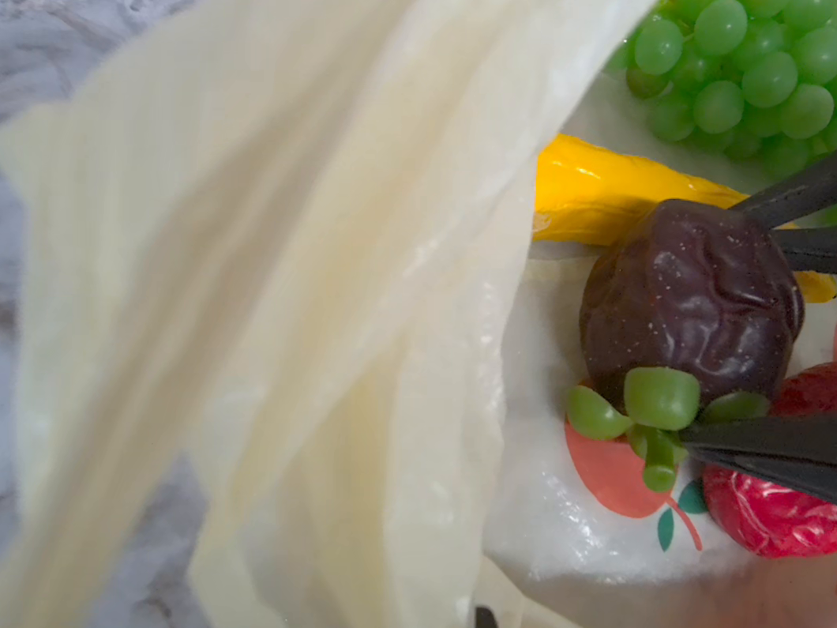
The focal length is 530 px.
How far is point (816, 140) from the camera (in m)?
0.200
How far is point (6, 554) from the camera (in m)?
0.112
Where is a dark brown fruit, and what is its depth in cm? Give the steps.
Location: (691, 294)
Edges: (582, 304), (802, 302)
Apparent size = sqrt((802 - 582)^2 + (304 - 302)^2) = 220 px
Actual size ≈ 5.6 cm
Distance = focal length * actual size / apparent size = 530 * 5.6 / 220 = 13.5 cm
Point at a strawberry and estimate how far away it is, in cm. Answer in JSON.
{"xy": [780, 521], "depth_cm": 14.0}
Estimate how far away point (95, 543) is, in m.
0.118
